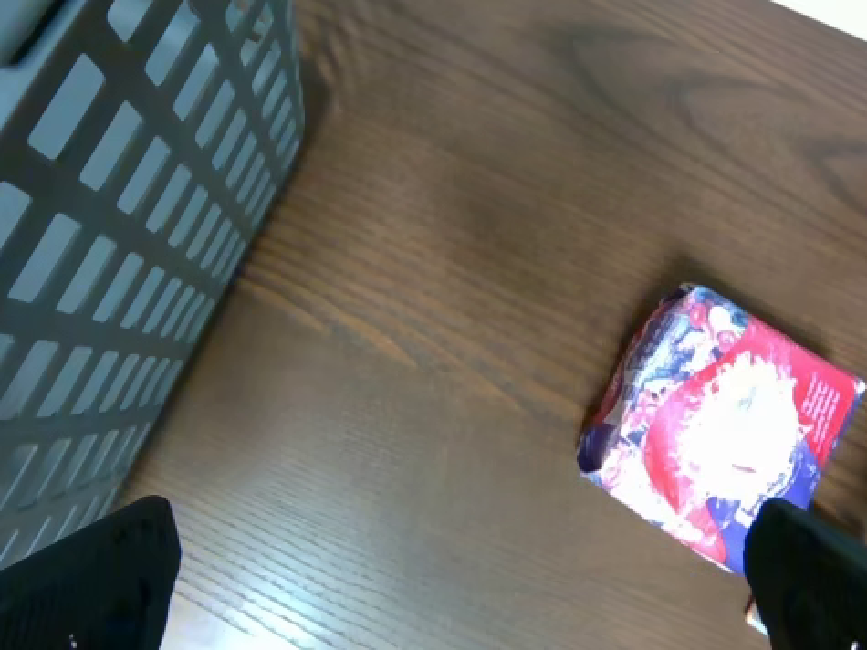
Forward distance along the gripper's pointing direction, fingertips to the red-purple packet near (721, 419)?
0.196 m
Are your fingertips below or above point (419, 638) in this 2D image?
above
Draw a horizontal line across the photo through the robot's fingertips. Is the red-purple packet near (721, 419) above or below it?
above
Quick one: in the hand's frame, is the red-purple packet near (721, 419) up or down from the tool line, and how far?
down 0.117 m
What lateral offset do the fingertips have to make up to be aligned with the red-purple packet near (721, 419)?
right 0.143 m
